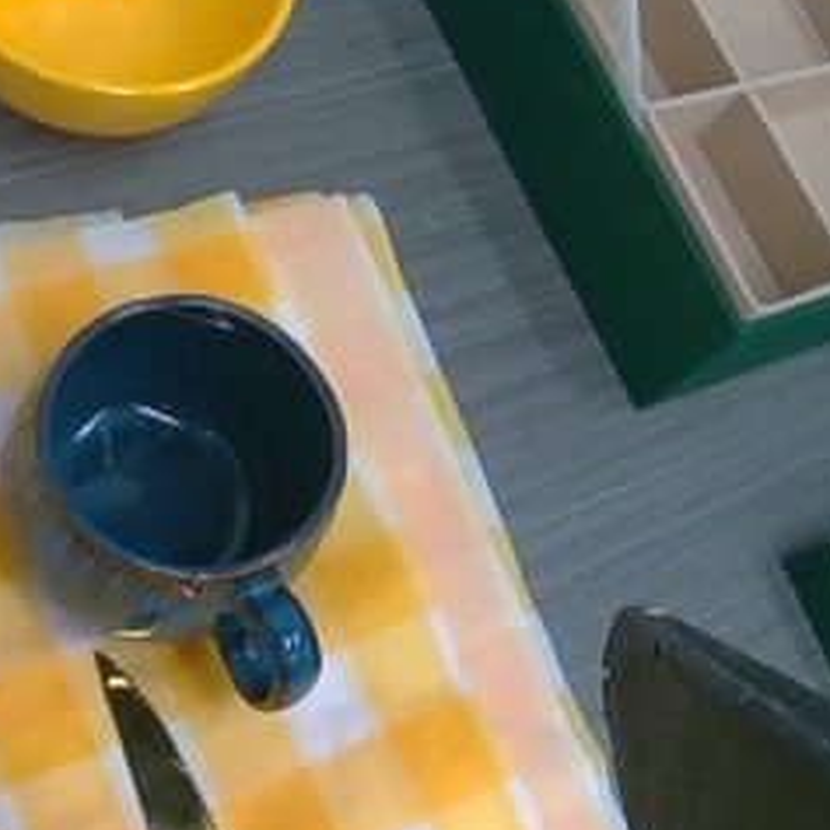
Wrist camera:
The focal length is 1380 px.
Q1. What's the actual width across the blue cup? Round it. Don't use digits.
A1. Eight centimetres.

